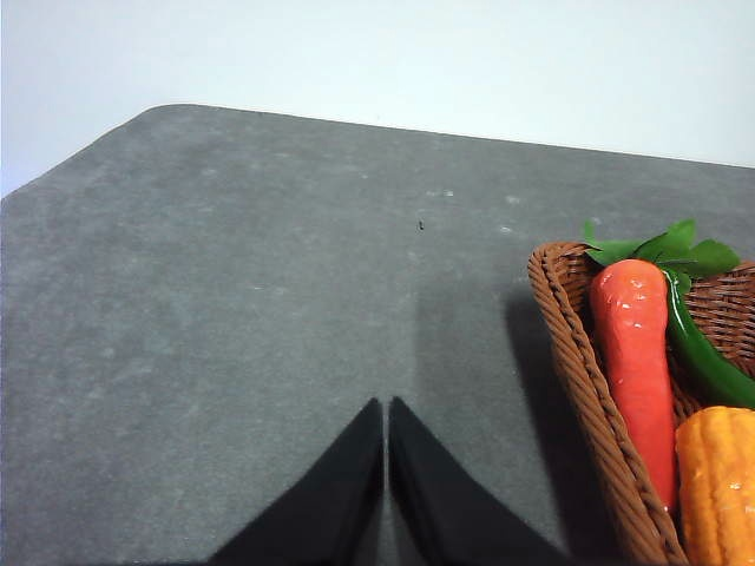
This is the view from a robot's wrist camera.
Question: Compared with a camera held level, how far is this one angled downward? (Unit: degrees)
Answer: 33

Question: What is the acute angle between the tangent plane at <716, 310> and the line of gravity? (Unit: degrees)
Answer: 20

